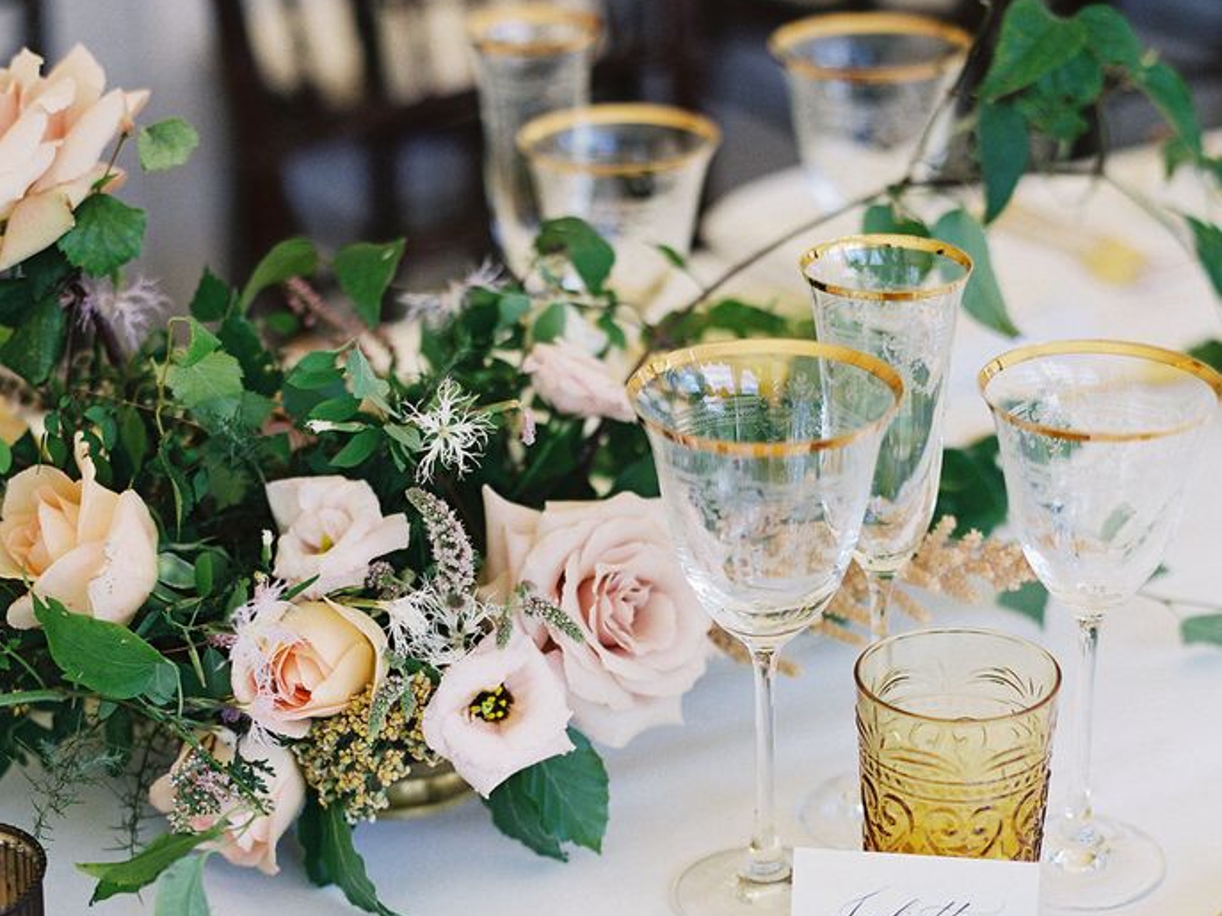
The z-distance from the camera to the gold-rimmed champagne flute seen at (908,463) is 1.069 m.
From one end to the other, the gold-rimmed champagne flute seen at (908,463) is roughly 0.233 m.
